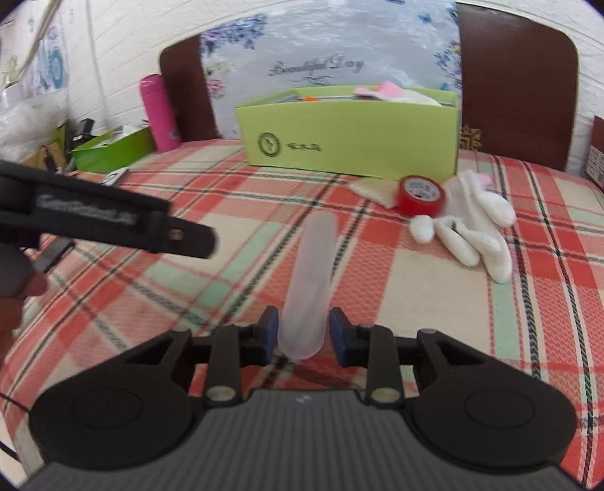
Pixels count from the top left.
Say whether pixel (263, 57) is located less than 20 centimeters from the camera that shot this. no
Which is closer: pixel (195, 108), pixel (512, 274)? pixel (512, 274)
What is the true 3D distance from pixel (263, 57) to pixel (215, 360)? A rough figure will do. 51 centimeters
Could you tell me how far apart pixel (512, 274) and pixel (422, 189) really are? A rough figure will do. 11 centimeters
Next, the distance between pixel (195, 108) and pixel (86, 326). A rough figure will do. 54 centimeters
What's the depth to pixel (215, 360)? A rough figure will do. 7 centimeters
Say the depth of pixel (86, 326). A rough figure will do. 18 centimeters
